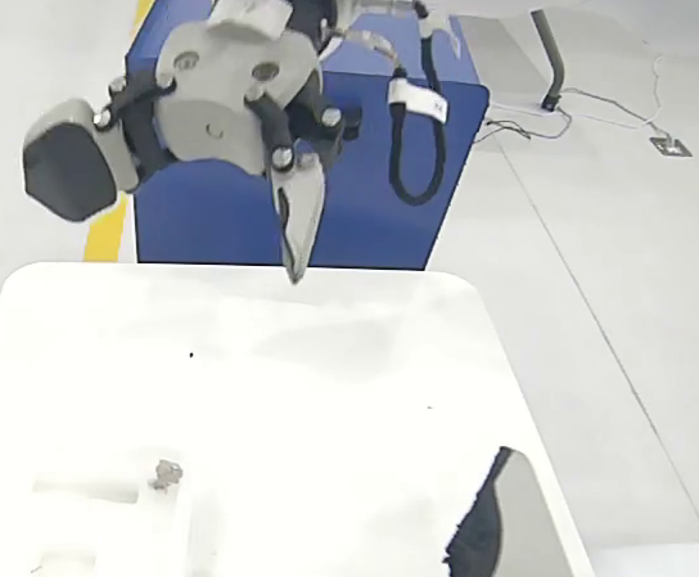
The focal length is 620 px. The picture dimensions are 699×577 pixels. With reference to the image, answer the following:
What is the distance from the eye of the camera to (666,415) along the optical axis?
66.21 inches

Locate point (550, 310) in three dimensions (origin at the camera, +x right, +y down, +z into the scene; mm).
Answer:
(541, 70, 1909)

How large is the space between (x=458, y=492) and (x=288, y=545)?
179 mm

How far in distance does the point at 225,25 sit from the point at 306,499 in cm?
41.3

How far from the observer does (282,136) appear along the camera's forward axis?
0.921 ft

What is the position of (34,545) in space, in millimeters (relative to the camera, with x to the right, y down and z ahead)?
(-249, 204, 432)

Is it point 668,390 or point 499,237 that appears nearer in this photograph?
point 668,390

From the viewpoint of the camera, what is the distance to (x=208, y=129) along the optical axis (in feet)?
0.976

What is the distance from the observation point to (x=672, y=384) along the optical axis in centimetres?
177.1

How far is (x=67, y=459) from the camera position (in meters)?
0.503

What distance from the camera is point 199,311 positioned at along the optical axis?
2.405 ft

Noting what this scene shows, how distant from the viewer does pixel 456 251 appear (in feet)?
6.694

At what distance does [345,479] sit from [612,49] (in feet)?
11.112

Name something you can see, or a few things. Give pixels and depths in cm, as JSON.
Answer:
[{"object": "key", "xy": [166, 474], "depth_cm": 51.0}]

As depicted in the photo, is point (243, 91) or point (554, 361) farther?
point (554, 361)

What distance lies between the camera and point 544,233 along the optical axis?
2194 mm

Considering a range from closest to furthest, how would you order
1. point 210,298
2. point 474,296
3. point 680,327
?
point 210,298 < point 474,296 < point 680,327

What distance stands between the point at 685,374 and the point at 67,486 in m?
1.718
